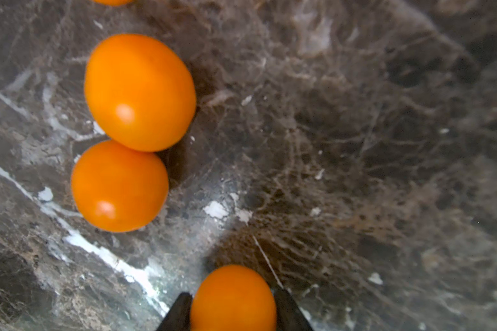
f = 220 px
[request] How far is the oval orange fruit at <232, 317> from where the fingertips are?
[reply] approximately 25 millimetres
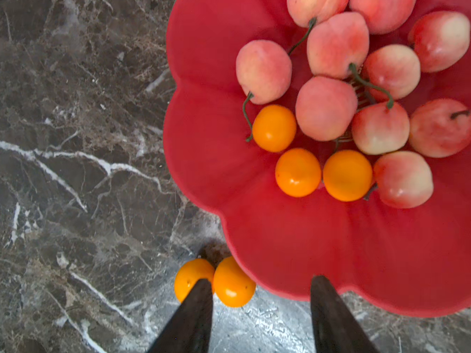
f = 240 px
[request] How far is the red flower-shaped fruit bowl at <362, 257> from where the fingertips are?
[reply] approximately 83 millimetres
